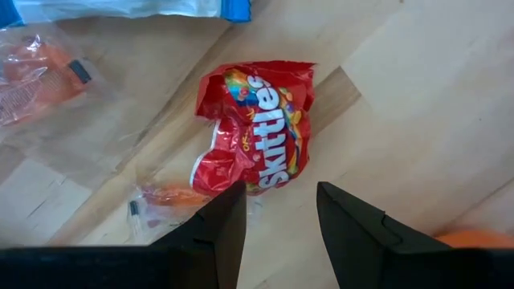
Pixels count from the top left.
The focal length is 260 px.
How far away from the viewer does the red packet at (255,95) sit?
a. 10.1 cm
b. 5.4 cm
a. 10.1 cm

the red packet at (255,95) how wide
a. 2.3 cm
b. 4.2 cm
b. 4.2 cm

